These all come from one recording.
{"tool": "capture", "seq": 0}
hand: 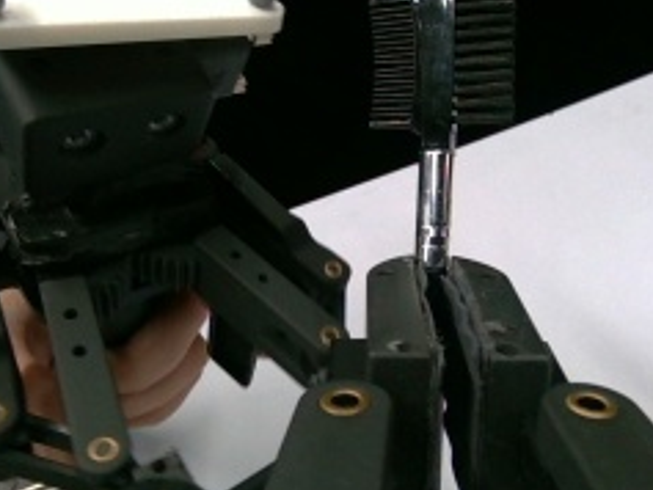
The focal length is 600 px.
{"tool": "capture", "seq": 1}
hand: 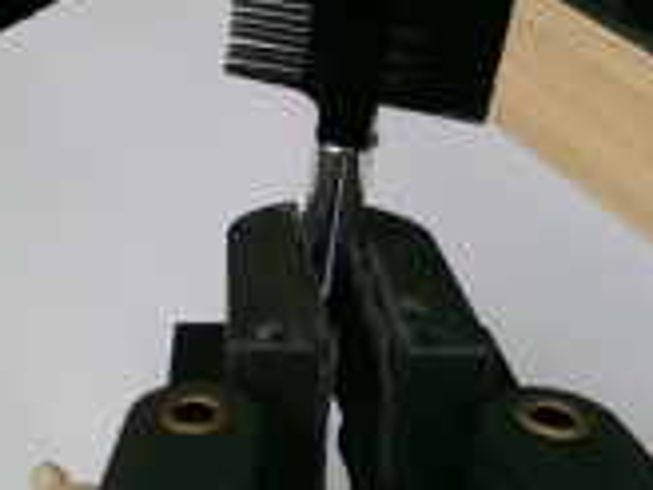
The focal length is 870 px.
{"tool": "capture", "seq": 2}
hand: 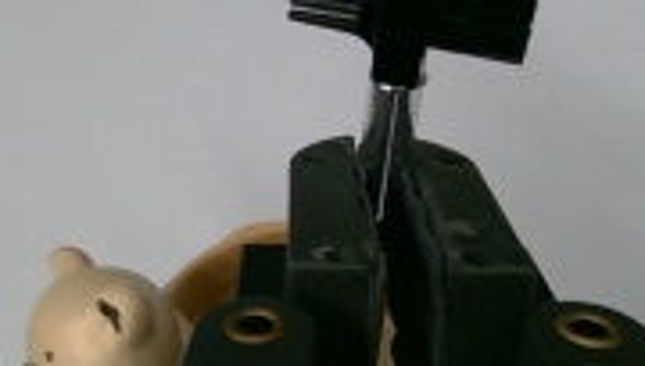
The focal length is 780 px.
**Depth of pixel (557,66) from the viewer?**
roughly 0.259 m

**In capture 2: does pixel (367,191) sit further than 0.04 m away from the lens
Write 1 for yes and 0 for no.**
1

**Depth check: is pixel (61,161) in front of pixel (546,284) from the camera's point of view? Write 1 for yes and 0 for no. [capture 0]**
1

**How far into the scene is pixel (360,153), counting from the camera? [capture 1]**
roughly 0.095 m

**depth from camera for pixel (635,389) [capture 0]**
roughly 0.256 m

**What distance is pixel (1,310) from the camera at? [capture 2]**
roughly 0.253 m

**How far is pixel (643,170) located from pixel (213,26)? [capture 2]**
roughly 0.165 m

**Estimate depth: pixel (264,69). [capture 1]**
roughly 0.096 m

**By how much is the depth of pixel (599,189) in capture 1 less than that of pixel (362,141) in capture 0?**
0.508 m

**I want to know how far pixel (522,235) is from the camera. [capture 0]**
roughly 0.373 m

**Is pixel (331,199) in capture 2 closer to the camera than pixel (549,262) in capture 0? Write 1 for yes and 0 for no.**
1

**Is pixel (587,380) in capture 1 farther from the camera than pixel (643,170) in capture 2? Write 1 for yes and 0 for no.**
1

